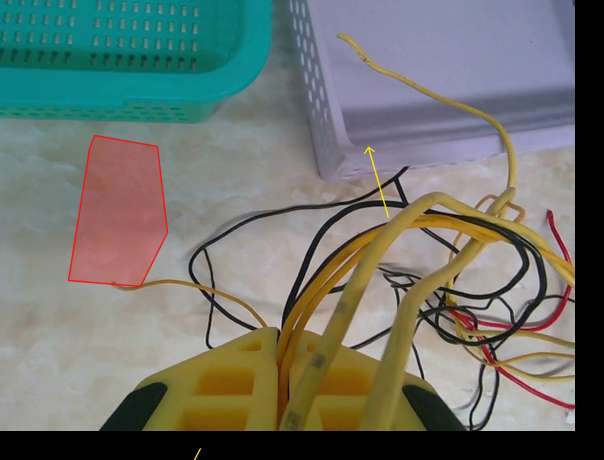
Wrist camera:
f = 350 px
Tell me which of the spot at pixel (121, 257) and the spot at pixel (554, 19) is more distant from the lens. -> Farther: the spot at pixel (554, 19)
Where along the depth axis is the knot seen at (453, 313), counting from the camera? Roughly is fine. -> Roughly 248 millimetres.
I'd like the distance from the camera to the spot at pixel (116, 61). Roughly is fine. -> Approximately 259 millimetres.
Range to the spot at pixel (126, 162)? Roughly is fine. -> Approximately 248 millimetres.
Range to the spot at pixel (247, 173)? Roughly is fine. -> Approximately 256 millimetres.
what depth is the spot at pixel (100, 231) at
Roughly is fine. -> Looks like 238 millimetres.
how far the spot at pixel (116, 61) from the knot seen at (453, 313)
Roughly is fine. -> Approximately 305 millimetres.
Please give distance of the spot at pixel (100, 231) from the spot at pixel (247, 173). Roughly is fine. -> roughly 107 millimetres
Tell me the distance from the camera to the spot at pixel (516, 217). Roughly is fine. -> I'd say 269 millimetres.
